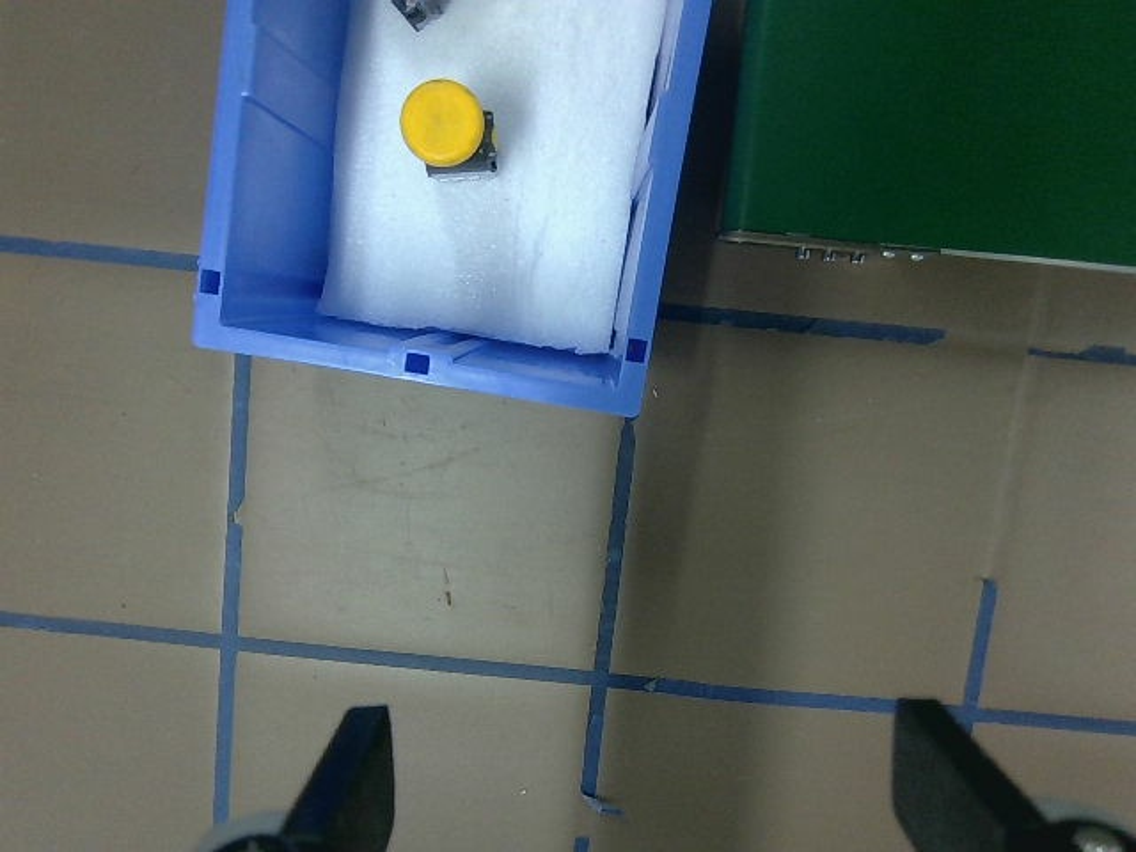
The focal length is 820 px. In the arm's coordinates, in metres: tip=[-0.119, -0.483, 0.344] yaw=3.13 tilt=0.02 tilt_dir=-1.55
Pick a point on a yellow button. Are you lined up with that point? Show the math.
Yellow button: pixel (444, 119)
Spot straight below the gripper: (597, 466)
Error right in the image ≈ -0.069 m
Error up in the image ≈ 0.178 m
Image right, in the arm's axes = (cos(yaw), sin(yaw)) = (cos(3.13), sin(3.13)) = (-1.000, 0.012)
Image up, in the arm's axes = (-sin(yaw), cos(yaw)) = (-0.012, -1.000)
Move = error right × image right + error up × image up = -0.069 × (-1.000, 0.012) + 0.178 × (-0.012, -1.000) = (0.067, -0.179) m
Target = tip + move = (-0.119, -0.483) + (0.067, -0.179) = (-0.052, -0.662) m
Length of the move = √(0.067² + (-0.179)²) = 0.191 m
Lined up (within 0.02 m)? 0.191 ≥ 0.02, so no
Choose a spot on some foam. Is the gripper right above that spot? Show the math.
Foam: pixel (510, 256)
Spot straight below the gripper: (597, 466)
Error right in the image ≈ -0.047 m
Error up in the image ≈ 0.125 m
Image right, in the arm's axes = (cos(yaw), sin(yaw)) = (cos(3.13), sin(3.13)) = (-1.000, 0.012)
Image up, in the arm's axes = (-sin(yaw), cos(yaw)) = (-0.012, -1.000)
Move = error right × image right + error up × image up = -0.047 × (-1.000, 0.012) + 0.125 × (-0.012, -1.000) = (0.045, -0.126) m
Target = tip + move = (-0.119, -0.483) + (0.045, -0.126) = (-0.074, -0.609) m
Length of the move = √(0.045² + (-0.126)²) = 0.134 m
Lined up (within 0.02 m)? 0.134 ≥ 0.02, so no
